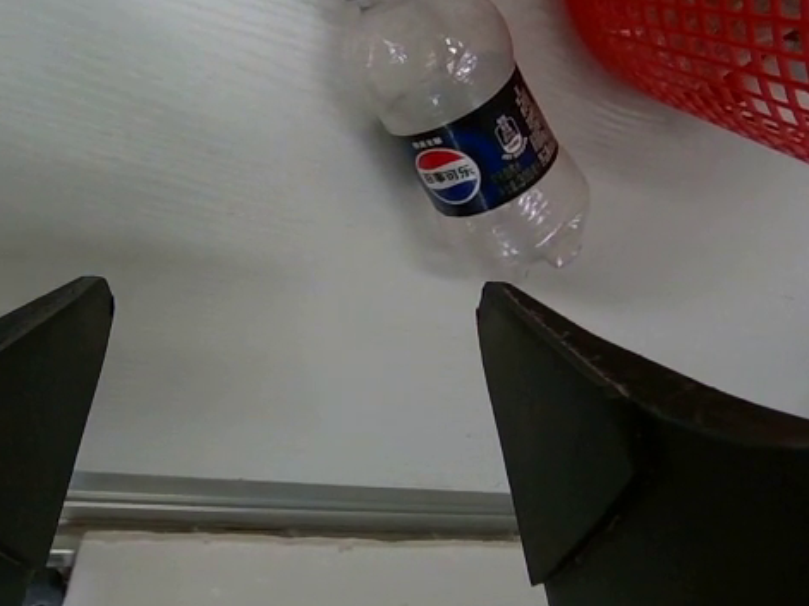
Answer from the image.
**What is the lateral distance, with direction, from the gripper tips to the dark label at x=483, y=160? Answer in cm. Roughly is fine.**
7 cm to the right, approximately.

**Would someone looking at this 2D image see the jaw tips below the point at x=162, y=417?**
No.

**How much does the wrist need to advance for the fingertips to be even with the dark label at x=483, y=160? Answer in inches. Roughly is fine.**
4 in.

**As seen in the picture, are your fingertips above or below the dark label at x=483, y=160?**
The fingertips appear below the dark label at x=483, y=160 in the picture.

